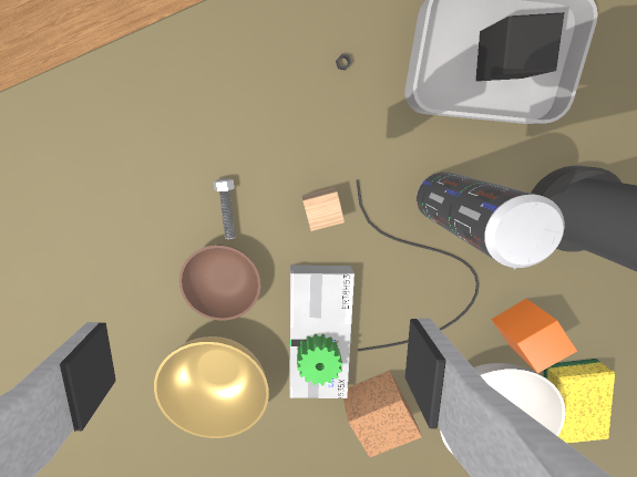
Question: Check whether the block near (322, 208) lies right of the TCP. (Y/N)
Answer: Y

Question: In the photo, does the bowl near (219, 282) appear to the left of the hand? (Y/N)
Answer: Y

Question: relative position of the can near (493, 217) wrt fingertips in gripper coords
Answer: right: 15.1 cm / up: 1.3 cm / forward: 12.0 cm

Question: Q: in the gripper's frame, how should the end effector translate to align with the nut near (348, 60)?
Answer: right: 7.0 cm / up: 13.6 cm

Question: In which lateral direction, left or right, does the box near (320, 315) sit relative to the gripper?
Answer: right

